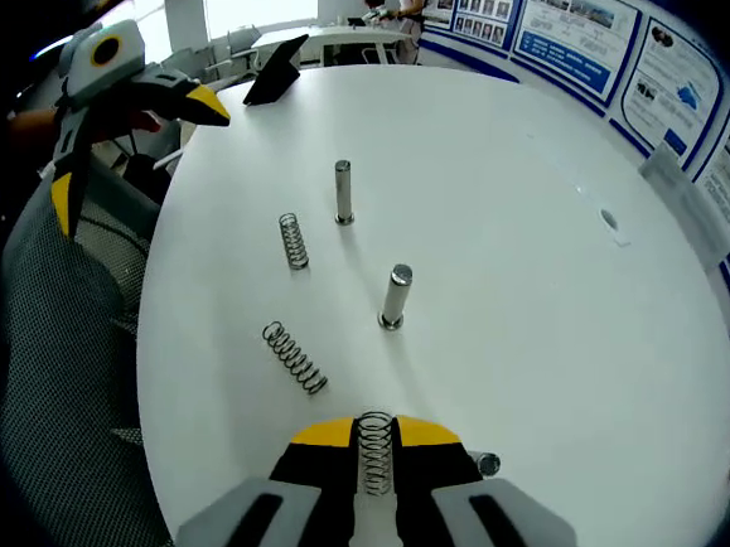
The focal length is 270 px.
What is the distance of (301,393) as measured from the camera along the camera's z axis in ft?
0.50

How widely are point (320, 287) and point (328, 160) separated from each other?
16.8 centimetres

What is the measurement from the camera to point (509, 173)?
0.964 ft

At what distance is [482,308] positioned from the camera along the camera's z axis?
18.7 cm

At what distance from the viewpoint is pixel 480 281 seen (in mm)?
200

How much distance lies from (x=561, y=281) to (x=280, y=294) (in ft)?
0.82

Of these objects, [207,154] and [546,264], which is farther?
[207,154]

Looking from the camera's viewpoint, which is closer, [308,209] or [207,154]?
[308,209]

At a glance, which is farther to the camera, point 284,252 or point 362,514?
point 284,252

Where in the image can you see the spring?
(375, 450)

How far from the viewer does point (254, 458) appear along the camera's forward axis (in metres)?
0.13

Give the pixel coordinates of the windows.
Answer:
(252,0)

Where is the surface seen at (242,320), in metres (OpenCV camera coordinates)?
(-0.090, 0.033, 0.178)

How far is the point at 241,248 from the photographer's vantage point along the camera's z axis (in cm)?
21.4

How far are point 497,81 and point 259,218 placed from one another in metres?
0.91

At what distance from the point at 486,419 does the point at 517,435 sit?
0.096ft

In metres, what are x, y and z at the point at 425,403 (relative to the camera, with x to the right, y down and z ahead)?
(0.038, 0.082, 0.149)

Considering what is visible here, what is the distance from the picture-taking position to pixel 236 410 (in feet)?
0.47

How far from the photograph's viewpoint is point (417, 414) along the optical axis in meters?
0.14
